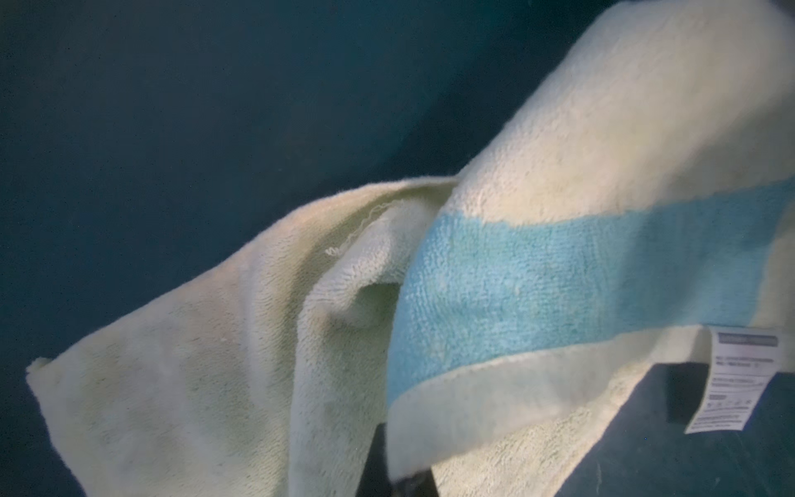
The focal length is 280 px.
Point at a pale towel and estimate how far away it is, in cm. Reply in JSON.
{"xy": [227, 394], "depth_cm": 12.8}
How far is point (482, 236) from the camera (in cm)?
8.7
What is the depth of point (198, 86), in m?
0.126
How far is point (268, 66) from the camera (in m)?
0.125
